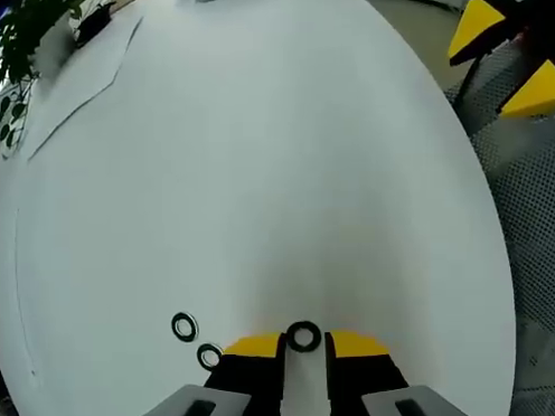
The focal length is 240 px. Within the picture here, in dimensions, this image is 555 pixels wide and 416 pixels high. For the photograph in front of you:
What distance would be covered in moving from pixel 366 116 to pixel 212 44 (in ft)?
0.569

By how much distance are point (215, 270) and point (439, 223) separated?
0.140 meters

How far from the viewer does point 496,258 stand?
10.8cm

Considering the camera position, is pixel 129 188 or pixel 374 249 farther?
pixel 129 188

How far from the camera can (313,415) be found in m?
0.102

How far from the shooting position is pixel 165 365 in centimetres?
12.2

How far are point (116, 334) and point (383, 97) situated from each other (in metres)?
0.270

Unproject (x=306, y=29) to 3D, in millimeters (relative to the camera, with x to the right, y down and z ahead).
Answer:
(23, -176, 182)

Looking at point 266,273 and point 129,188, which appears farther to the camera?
point 129,188

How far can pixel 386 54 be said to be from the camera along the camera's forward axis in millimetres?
162

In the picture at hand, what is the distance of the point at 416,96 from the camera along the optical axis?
14.7 centimetres

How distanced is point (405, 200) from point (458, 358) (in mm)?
113

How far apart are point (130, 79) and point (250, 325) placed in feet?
0.910

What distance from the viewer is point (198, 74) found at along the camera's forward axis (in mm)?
181

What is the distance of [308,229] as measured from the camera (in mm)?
132

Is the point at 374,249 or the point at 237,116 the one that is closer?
the point at 374,249

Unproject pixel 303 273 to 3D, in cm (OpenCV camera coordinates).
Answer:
(1.4, 3.6, 12.6)

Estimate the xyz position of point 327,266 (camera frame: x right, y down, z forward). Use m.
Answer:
(0.027, 0.032, 0.125)

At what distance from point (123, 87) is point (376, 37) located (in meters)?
0.270

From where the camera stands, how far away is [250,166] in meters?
0.148

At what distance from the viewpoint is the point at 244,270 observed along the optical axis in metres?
0.131
